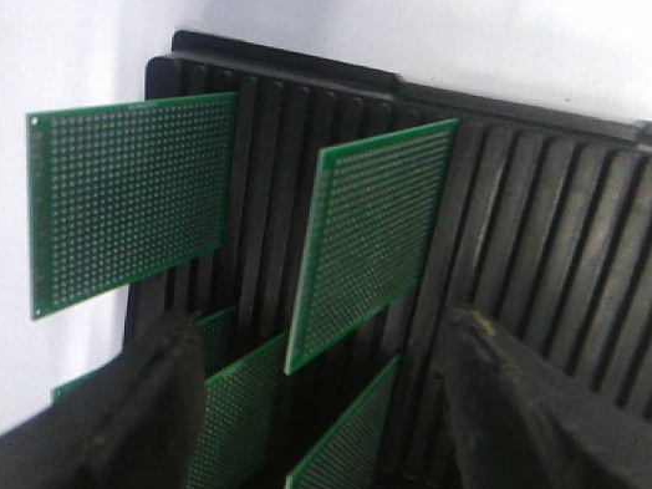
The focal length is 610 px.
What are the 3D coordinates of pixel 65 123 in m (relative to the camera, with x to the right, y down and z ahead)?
(-0.067, -0.031, 0.156)

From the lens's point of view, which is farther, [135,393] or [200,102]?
[200,102]

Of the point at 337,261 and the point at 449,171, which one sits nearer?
the point at 337,261

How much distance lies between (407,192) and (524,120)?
0.05 metres

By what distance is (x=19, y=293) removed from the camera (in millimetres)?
293

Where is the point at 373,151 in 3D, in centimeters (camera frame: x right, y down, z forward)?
(1.2, -2.4, 15.4)

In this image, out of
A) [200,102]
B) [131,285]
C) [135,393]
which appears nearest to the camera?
[135,393]

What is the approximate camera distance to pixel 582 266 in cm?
20.1

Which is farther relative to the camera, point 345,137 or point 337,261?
point 345,137

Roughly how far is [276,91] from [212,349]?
9.9cm

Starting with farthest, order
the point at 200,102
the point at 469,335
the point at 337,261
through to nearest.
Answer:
the point at 200,102
the point at 337,261
the point at 469,335

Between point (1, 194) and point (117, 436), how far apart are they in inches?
9.55

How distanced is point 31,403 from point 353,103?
0.23 meters

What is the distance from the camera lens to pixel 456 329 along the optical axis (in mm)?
116

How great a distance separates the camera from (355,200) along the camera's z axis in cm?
15.5

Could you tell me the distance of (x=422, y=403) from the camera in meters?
0.23

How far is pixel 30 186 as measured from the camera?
0.15 meters

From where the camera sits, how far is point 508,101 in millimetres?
221

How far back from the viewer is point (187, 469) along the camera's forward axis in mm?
109

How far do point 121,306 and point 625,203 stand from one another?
211mm

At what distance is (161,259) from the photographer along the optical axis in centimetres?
20.4

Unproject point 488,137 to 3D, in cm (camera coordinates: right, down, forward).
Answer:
(5.2, -3.4, 19.5)

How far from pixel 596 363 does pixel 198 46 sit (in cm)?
18.6
